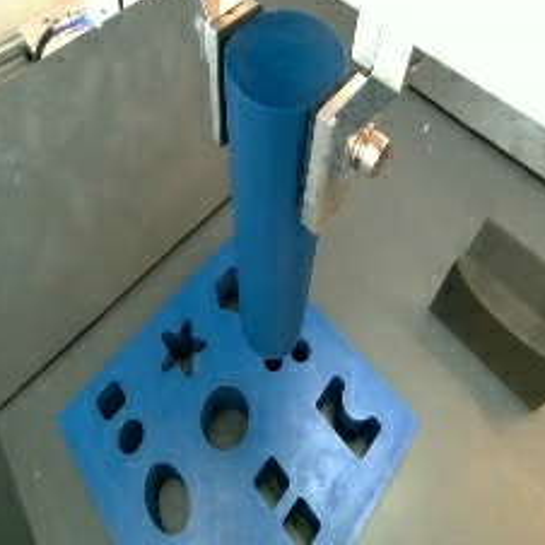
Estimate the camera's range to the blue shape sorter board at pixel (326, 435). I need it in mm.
Approximately 320 millimetres

